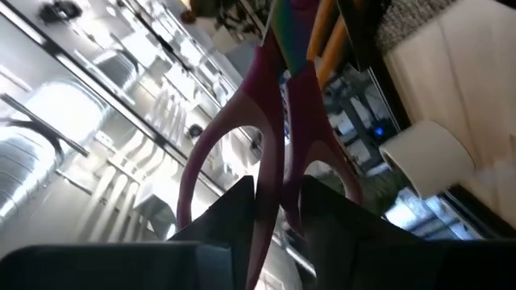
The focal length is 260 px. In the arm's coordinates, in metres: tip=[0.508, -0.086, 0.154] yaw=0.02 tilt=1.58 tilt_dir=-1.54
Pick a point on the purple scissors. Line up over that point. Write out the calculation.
Purple scissors: pixel (274, 153)
Going straight down, the gripper lands at: (324, 158)
Offset right in the picture ≈ -0.017 m
Offset up in the picture ≈ 0.006 m
Picture right, in the arm's axes = (cos(yaw), sin(yaw)) = (cos(0.02), sin(0.02)) = (1.000, 0.020)
Picture up, in the arm's axes = (-sin(yaw), cos(yaw)) = (-0.020, 1.000)
Move = offset right × picture right + offset up × picture up = -0.017 × (1.000, 0.020) + 0.006 × (-0.020, 1.000) = (-0.017, 0.006) m
Target = tip + move = (0.508, -0.086) + (-0.017, 0.006) = (0.491, -0.080) m
Length of the move = √((-0.017)² + 0.006²) = 0.018 m
Lined up to begin with (within 0.02 m)? 0.018 < 0.02, so yes
